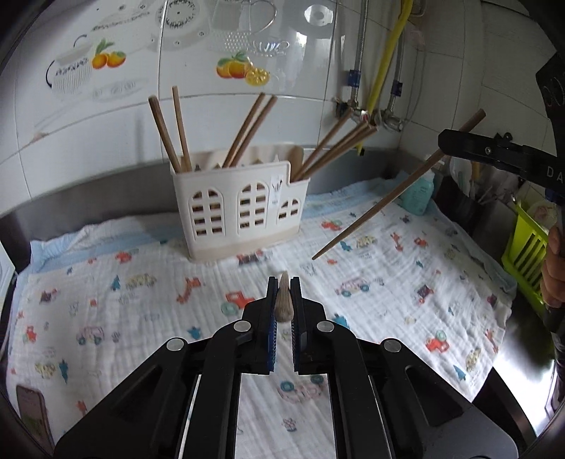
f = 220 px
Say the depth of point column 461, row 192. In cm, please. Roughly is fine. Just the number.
43
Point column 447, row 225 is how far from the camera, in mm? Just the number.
448
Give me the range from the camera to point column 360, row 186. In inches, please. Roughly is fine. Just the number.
22
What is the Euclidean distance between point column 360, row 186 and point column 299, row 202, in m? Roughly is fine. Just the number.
0.30
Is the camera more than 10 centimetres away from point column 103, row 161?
yes
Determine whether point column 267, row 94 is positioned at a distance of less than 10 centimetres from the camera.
no
